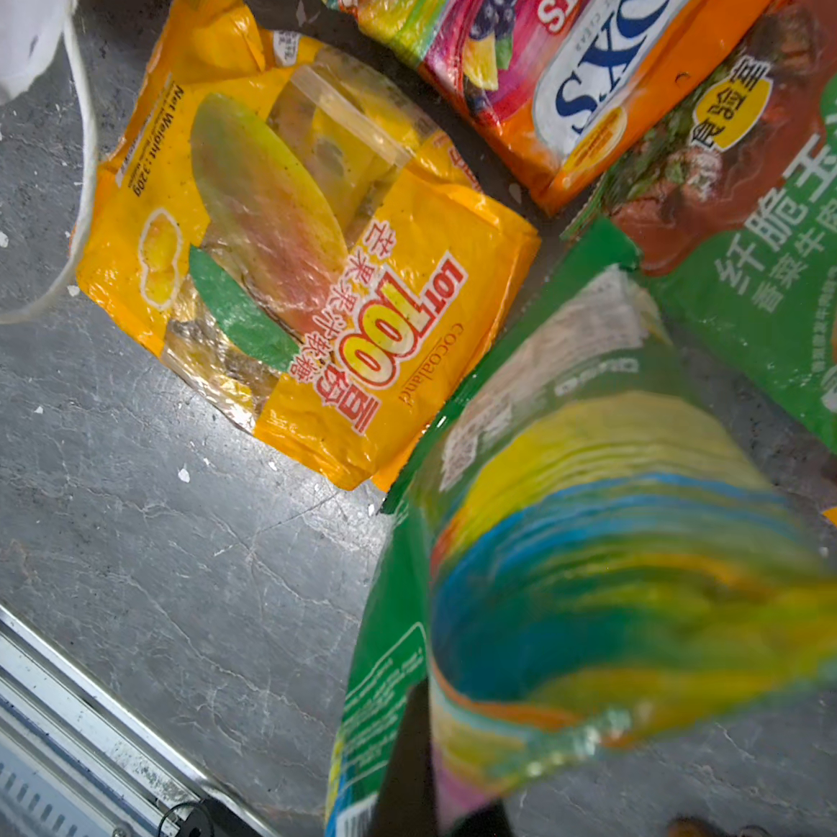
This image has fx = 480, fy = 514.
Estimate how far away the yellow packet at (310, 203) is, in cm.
18.2
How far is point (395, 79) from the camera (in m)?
0.221
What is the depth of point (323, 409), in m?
0.207
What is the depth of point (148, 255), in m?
0.193
